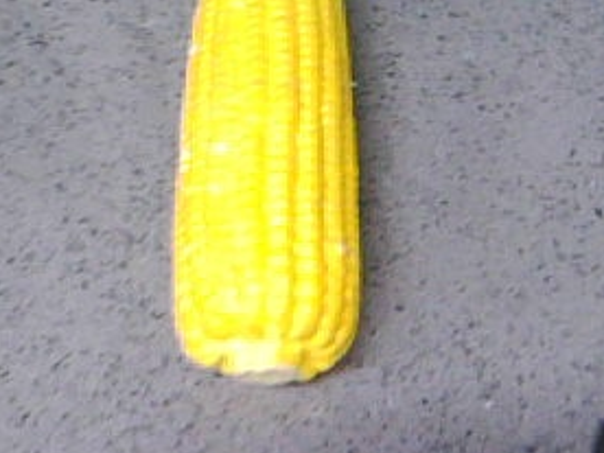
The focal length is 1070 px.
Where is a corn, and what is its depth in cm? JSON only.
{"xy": [268, 265], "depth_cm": 27.5}
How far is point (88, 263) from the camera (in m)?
0.33
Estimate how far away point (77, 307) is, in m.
0.32
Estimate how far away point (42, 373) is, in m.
0.31
